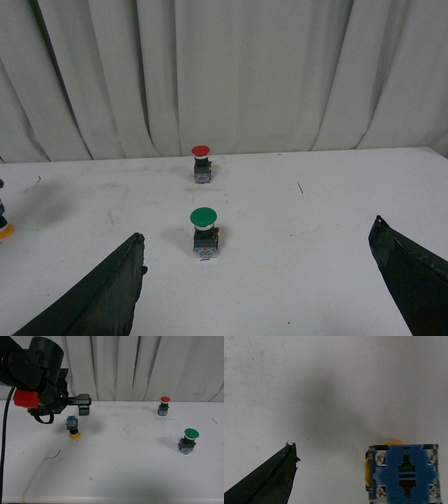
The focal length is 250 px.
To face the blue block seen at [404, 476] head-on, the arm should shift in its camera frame down.
